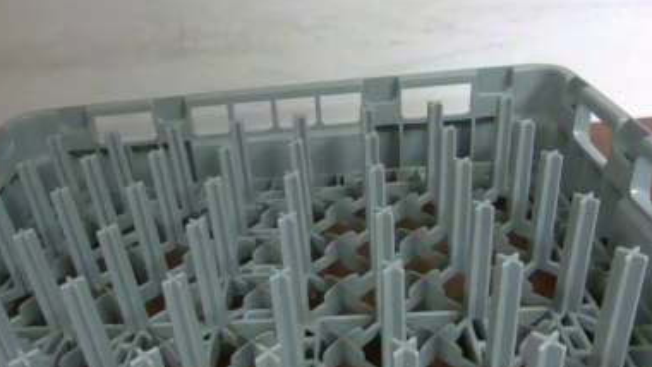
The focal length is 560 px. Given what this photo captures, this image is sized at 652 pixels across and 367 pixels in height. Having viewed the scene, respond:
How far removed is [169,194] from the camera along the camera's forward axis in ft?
1.465

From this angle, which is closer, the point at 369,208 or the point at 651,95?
the point at 369,208

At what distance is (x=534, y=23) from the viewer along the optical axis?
58.0 centimetres

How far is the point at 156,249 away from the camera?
391 millimetres

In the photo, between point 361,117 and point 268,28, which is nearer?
point 361,117

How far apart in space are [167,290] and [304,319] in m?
0.101

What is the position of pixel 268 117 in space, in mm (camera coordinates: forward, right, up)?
(516, -54, 60)

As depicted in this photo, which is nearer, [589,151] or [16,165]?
[589,151]

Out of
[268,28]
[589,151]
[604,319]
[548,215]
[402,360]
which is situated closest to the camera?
[402,360]

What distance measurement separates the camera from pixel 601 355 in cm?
28.3

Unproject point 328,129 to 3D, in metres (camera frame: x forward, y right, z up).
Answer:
(0.502, 0.001, 0.047)

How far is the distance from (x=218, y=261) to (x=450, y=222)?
176 mm

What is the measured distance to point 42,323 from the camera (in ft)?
1.208

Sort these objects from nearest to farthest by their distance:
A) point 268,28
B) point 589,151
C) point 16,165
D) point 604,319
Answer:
point 604,319 < point 589,151 < point 16,165 < point 268,28

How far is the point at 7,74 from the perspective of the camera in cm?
58.5

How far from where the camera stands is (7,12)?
21.91 inches

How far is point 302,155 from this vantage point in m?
0.480

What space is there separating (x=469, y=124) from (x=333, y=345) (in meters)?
0.266

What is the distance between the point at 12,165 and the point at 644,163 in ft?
1.601

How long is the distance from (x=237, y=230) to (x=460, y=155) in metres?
0.217

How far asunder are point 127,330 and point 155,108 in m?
0.228

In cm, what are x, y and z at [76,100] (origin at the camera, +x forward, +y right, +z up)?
(60.0, -27.5, 9.1)

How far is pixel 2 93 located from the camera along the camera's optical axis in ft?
1.948
